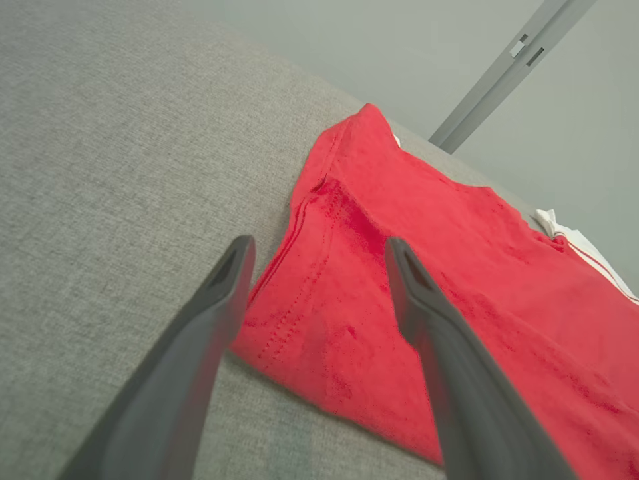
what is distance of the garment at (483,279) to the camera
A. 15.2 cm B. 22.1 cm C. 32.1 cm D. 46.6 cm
B.

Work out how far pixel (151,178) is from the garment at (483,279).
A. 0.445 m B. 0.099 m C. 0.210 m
C.

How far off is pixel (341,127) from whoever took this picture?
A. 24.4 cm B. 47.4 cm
A.

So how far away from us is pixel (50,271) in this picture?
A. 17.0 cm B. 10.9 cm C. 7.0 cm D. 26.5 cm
B.

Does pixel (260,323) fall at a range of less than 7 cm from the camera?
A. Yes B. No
B.

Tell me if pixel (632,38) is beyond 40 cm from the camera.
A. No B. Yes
B.

